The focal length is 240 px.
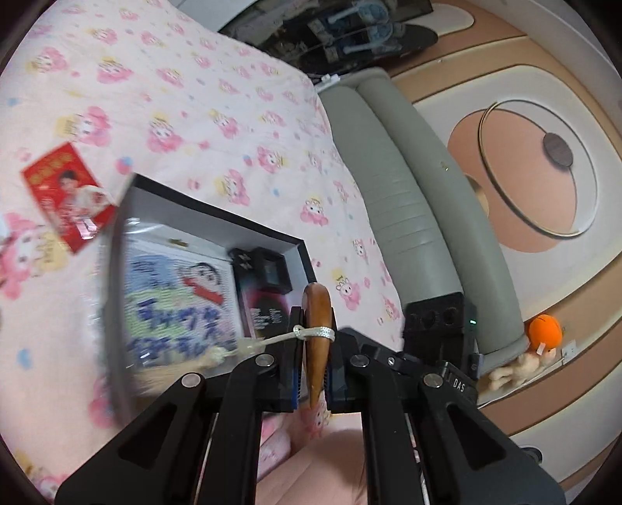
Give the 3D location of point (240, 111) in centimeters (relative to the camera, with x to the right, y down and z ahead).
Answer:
(-19.2, -39.2, 55.9)

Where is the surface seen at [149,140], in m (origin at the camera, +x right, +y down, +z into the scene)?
(-0.258, -0.183, 0.291)

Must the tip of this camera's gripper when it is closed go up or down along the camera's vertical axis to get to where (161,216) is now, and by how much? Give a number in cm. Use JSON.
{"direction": "up", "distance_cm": 7.6}

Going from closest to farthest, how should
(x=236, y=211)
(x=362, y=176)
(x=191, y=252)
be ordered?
(x=191, y=252) < (x=236, y=211) < (x=362, y=176)

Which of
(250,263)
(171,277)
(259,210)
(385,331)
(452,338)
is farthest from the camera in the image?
(385,331)

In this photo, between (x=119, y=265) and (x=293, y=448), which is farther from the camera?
(x=293, y=448)

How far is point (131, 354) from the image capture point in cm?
16.1

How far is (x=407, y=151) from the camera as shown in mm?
906

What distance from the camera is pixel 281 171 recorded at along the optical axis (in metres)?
0.576

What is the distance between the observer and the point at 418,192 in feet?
2.819

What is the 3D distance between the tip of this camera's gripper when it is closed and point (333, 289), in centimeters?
38.4

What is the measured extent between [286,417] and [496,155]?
1265mm

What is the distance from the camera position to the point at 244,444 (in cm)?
4.3

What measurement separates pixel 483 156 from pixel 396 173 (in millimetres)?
487

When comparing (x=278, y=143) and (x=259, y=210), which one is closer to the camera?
(x=259, y=210)

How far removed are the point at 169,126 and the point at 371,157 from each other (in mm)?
799

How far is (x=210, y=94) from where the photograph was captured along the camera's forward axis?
1.573 ft

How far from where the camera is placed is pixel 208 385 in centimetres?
6.6

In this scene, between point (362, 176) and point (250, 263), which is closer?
point (250, 263)

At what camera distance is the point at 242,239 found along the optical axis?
1.114ft

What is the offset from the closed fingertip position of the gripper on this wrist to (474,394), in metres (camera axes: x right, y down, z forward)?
(0.145, 0.089, 0.013)

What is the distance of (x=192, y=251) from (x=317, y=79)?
48.81 inches

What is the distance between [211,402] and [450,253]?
922 mm

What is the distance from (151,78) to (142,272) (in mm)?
422

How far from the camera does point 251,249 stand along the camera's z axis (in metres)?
0.374

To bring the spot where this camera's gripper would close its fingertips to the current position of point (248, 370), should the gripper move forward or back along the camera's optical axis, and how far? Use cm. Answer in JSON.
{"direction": "back", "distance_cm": 5.9}

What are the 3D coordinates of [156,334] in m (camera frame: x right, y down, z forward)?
(-0.153, 0.081, 0.194)
